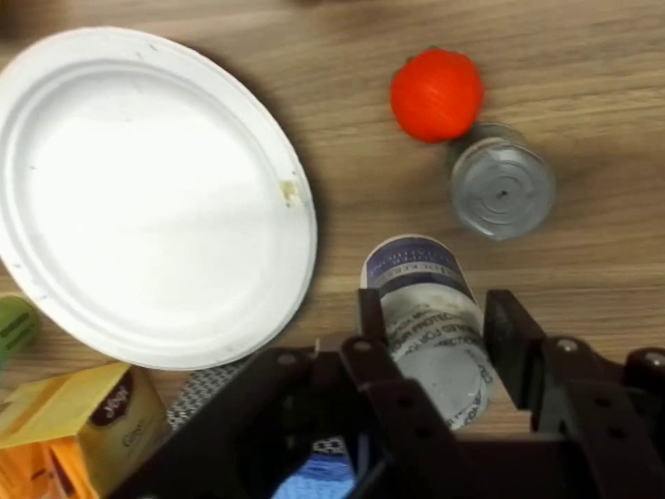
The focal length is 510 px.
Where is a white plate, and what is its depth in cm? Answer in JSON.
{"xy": [140, 208], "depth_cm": 32.8}
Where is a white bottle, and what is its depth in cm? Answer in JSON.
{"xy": [427, 297], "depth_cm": 17.8}
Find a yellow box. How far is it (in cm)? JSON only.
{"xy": [120, 426], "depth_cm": 34.2}
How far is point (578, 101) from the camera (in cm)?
26.8
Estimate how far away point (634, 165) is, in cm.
27.6
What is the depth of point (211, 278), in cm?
34.1
